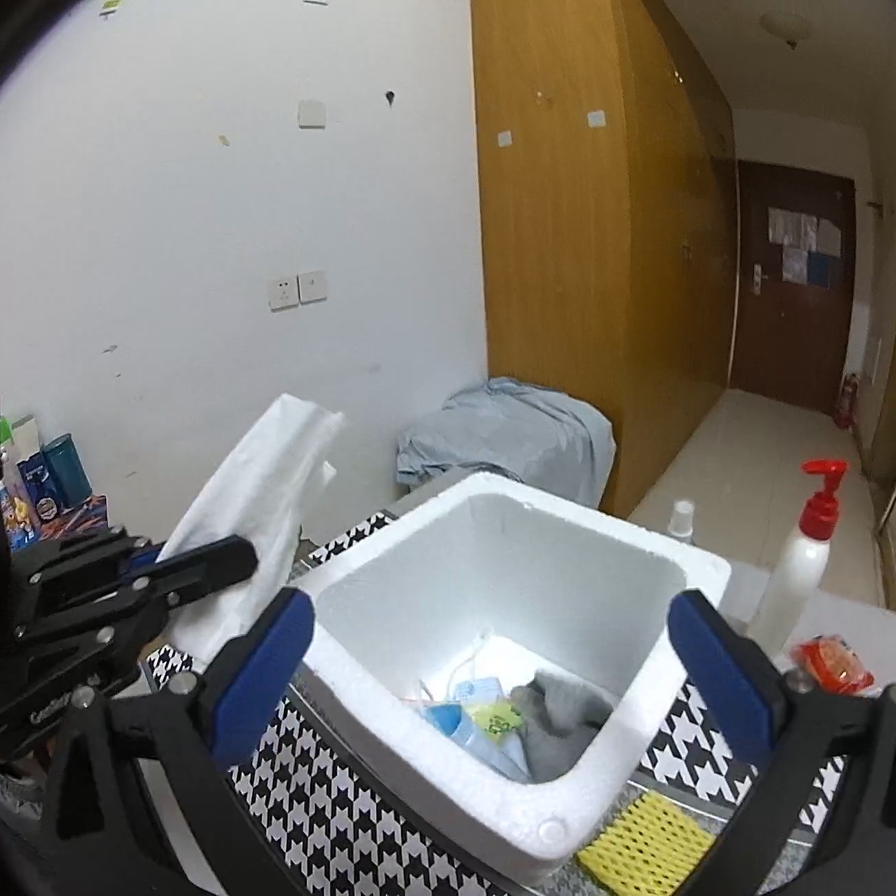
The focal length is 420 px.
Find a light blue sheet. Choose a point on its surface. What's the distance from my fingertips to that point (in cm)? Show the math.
Where the fingertips would meet: pixel (494, 585), depth ≈ 12.9 cm
Light blue sheet: pixel (510, 433), depth ≈ 127.6 cm
Forward = object depth − fingertip depth = 127.6 − 12.9 = 114.7 cm
Right of the fingertips ≈ 5.7 cm
Down from the fingertips ≈ -14.3 cm
Total distance = √(forward² + right² + down²) = √(114.7² + 5.7² + (-14.3)²) = 115.7 cm
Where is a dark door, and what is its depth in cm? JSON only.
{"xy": [794, 275], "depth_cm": 243.0}
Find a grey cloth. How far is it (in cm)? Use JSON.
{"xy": [559, 710], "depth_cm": 23.6}
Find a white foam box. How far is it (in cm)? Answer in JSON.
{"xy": [559, 828], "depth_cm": 9.0}
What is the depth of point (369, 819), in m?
0.20
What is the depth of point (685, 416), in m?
2.14
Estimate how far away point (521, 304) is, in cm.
142.0
